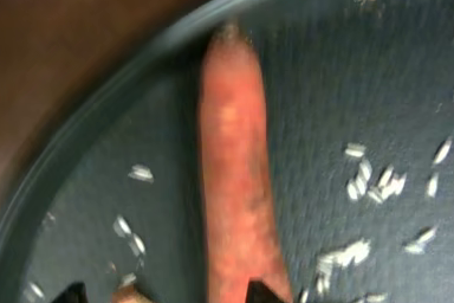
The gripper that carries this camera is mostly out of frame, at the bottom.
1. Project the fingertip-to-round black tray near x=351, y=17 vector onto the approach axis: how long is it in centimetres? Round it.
Approximately 6cm
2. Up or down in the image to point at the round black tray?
Up
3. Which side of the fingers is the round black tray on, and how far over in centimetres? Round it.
Right 6cm
